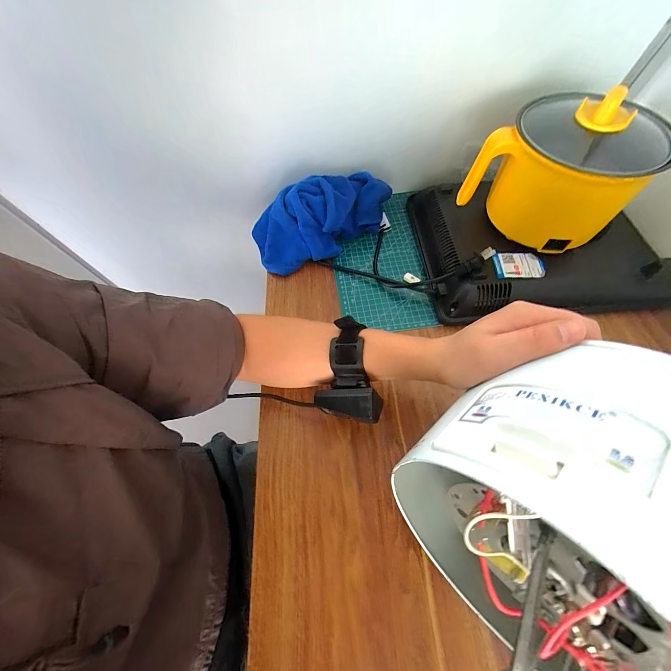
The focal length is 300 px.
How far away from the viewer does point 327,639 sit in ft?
0.903

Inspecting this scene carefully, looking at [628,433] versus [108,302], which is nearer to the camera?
[628,433]

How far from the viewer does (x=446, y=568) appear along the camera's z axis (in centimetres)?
26.8

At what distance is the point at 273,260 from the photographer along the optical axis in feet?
1.577

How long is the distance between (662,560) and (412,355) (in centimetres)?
18.9

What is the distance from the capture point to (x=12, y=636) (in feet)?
0.502

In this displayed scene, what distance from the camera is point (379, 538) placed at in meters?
0.309

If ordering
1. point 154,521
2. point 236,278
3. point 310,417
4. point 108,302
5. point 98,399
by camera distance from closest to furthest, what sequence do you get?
1. point 98,399
2. point 108,302
3. point 154,521
4. point 310,417
5. point 236,278

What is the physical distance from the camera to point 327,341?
1.039 ft

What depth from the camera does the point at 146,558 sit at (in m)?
0.247

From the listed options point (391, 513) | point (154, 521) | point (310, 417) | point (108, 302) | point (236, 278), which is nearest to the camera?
point (108, 302)

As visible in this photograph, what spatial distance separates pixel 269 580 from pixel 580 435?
0.307 meters

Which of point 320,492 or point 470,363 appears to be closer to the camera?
point 470,363

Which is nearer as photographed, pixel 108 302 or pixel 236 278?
pixel 108 302

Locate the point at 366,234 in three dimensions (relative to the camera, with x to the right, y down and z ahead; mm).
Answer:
(54, -173, 509)

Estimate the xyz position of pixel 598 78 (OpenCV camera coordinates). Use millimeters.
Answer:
(383, -374, 434)

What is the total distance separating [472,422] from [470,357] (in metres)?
0.062

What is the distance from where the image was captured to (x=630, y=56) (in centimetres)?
41.2

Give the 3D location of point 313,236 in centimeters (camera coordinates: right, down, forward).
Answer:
(-3.5, -15.5, 46.7)

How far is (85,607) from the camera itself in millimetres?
200

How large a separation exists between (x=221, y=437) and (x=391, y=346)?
368mm

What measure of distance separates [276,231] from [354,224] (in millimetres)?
125

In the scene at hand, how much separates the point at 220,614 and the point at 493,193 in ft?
2.098
